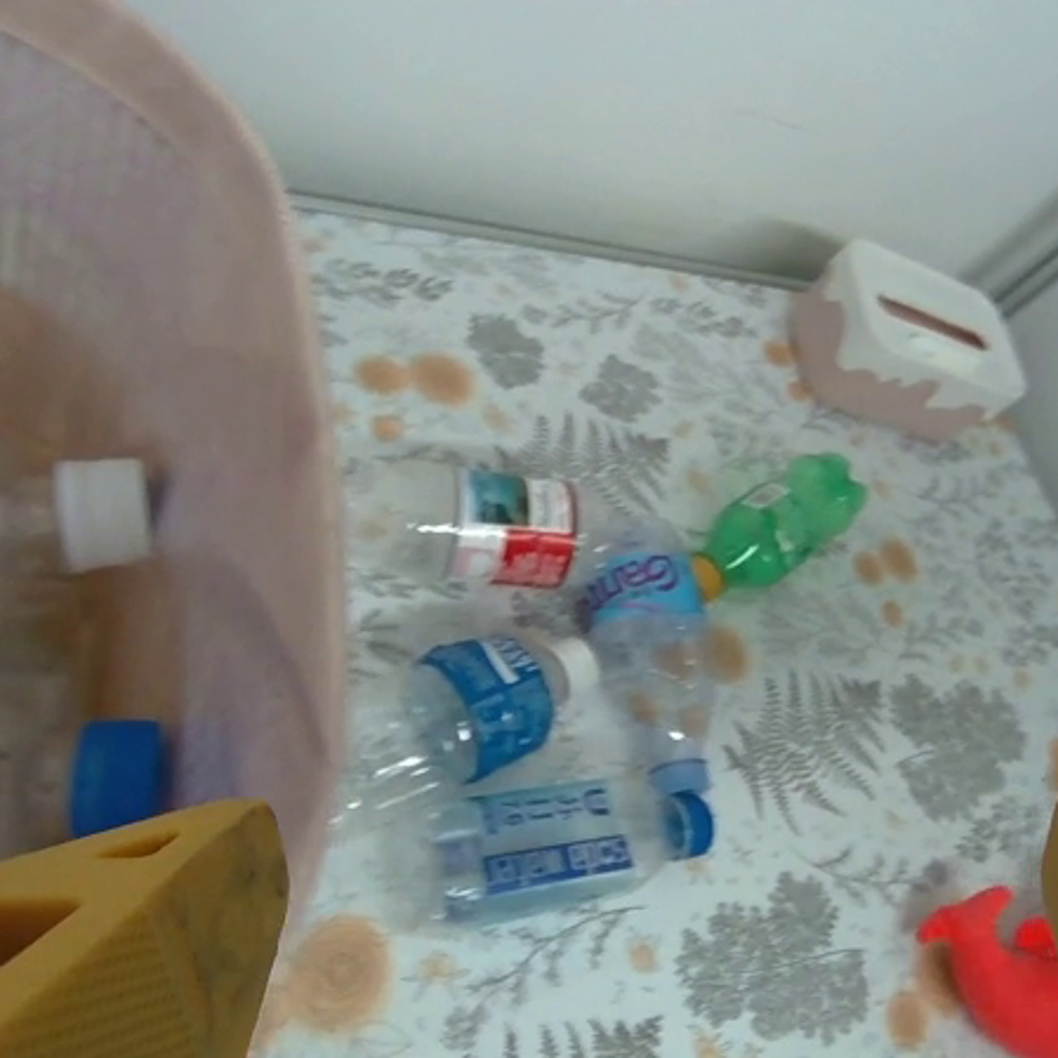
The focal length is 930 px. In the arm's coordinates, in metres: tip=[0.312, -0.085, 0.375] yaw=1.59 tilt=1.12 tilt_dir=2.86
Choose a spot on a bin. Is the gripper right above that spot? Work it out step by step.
Bin: pixel (184, 283)
Spot straight below the gripper: (182, 1045)
Offset right in the picture ≈ -0.069 m
Offset up in the picture ≈ 0.145 m
Picture right, in the arm's axes = (cos(yaw), sin(yaw)) = (cos(1.59), sin(1.59)) = (-0.019, 1.000)
Picture up, in the arm's axes = (-sin(yaw), cos(yaw)) = (-1.000, -0.019)
Move = offset right × picture right + offset up × picture up = -0.069 × (-0.019, 1.000) + 0.145 × (-1.000, -0.019) = (-0.144, -0.072) m
Goal = tip + move = (0.312, -0.085) + (-0.144, -0.072) = (0.168, -0.157) m
Length of the move = √((-0.144)² + (-0.072)²) = 0.161 m
Lined up (within 0.02 m)? 0.161 ≥ 0.02, so no
